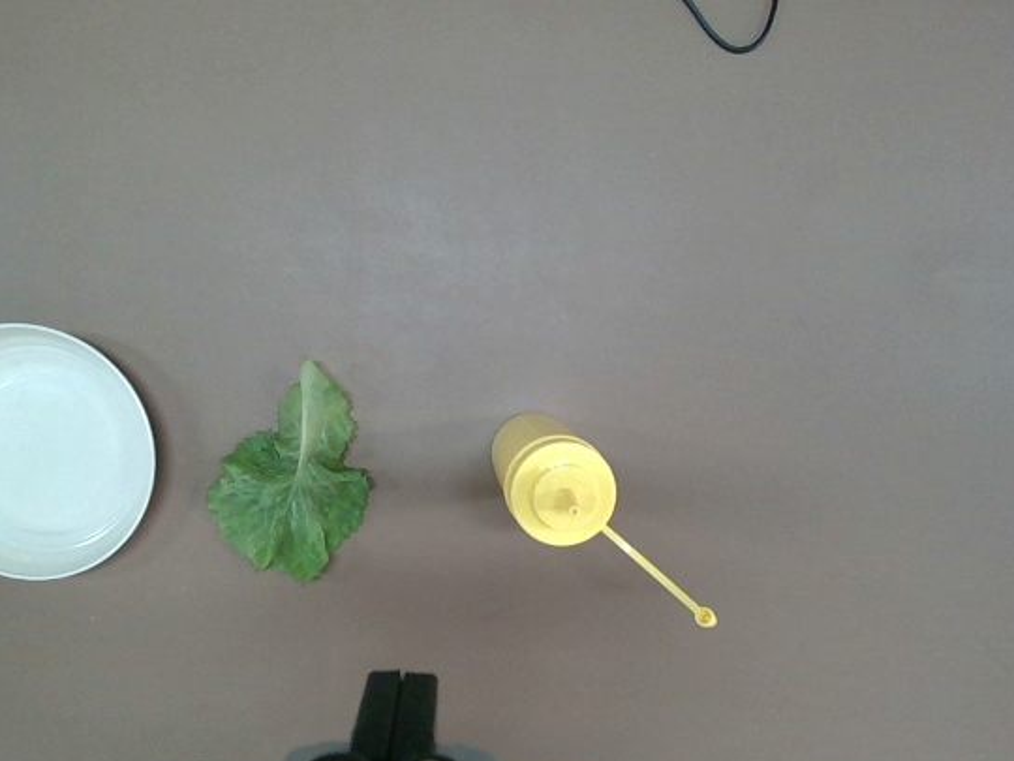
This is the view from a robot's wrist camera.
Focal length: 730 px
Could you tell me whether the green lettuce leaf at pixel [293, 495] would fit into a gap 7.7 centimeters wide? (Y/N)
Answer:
N.
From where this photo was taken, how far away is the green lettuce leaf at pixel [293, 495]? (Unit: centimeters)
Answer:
56.1
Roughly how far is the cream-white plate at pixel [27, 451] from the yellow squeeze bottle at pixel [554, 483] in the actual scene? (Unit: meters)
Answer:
0.425
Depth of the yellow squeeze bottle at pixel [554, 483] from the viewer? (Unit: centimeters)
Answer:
40.9
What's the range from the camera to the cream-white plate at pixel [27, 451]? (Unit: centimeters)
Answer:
56.9
